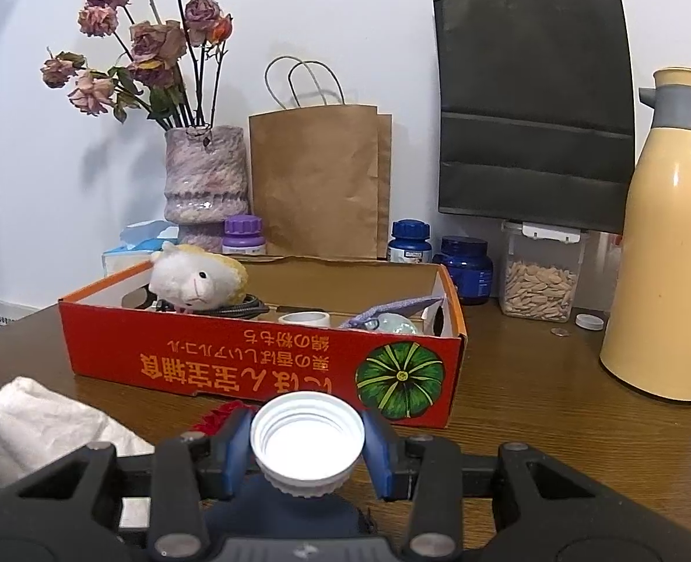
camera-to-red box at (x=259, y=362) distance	30 cm.
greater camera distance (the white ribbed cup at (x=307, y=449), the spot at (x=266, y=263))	The spot at (x=266, y=263).
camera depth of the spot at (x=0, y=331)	42 cm.
